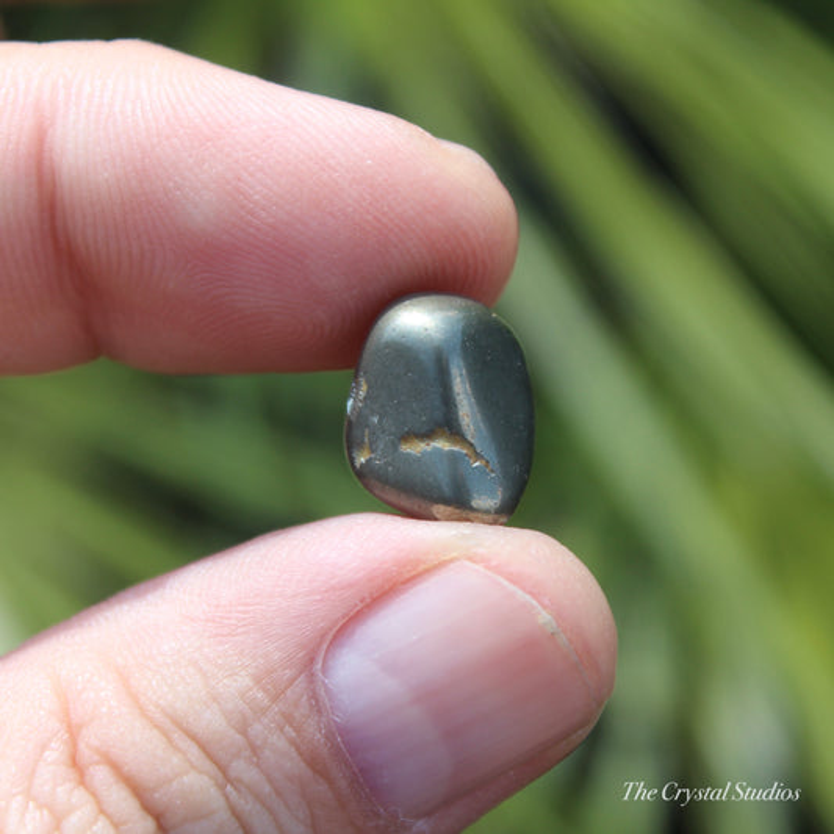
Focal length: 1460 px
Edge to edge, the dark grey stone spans 12 mm.
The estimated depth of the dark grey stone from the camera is 91 mm.
